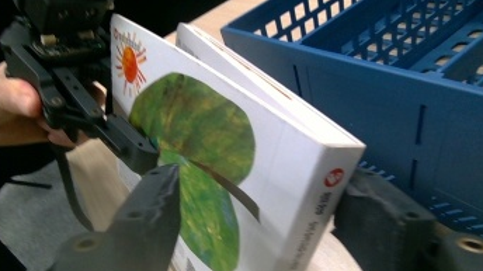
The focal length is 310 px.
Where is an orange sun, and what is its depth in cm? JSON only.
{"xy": [131, 58], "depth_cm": 19.5}
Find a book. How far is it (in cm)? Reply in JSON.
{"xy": [266, 156], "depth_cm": 8.8}
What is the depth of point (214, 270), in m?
0.154
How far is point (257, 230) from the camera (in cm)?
9.7
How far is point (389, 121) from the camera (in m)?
0.159
